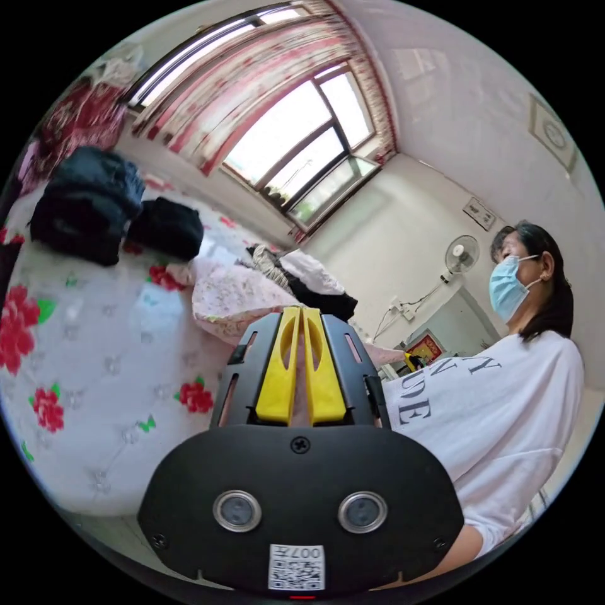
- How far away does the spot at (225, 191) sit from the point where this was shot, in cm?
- Approximately 179.6 cm.
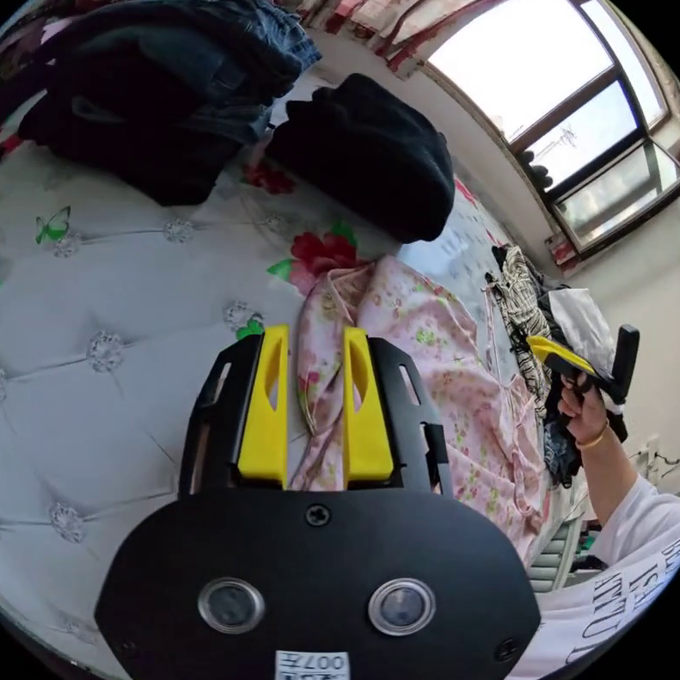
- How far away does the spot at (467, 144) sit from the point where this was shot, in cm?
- Approximately 126.6 cm.
